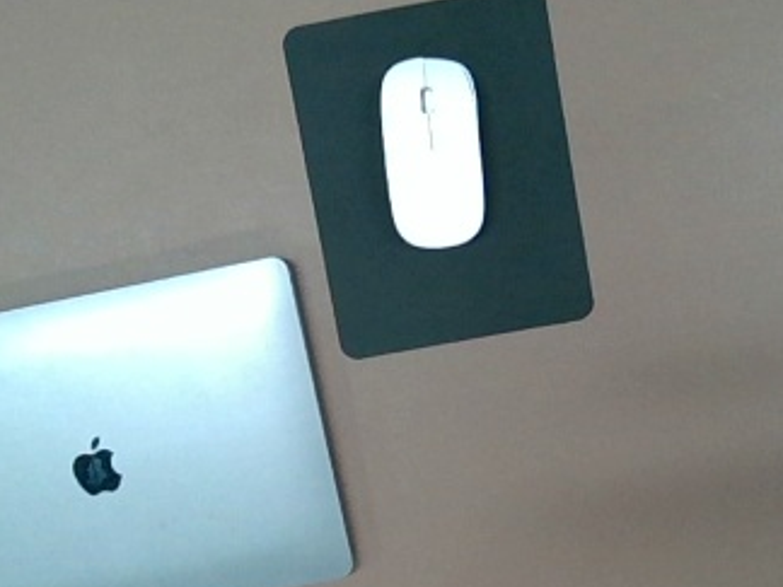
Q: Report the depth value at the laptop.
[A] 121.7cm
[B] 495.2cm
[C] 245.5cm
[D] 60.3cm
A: [D]
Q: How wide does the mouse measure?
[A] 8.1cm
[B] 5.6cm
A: [B]
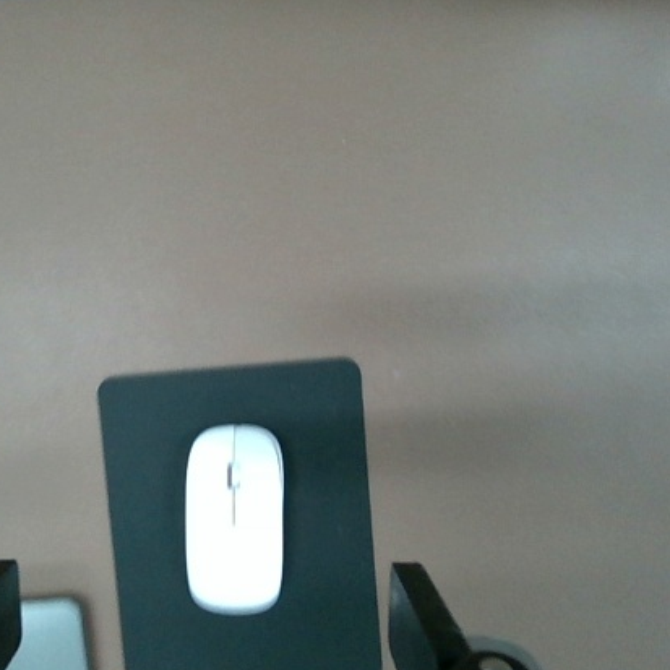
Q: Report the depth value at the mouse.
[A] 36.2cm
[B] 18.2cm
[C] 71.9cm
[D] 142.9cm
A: [A]
